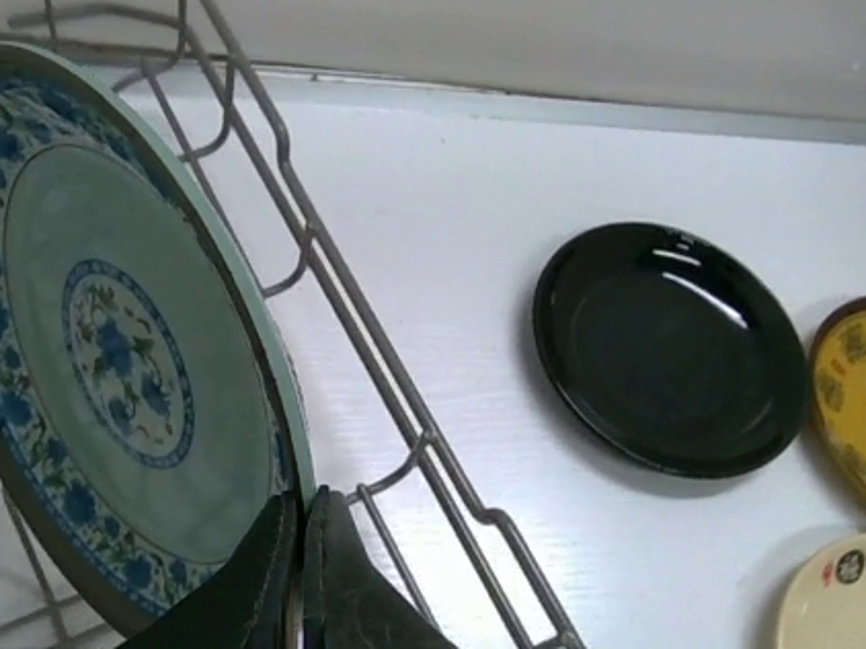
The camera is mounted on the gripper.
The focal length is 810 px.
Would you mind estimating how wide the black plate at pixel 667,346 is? I'd say 0.145m.
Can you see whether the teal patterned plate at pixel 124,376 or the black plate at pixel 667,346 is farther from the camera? The black plate sits farther back.
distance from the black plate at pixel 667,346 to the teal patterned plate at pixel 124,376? Roughly 0.313m.
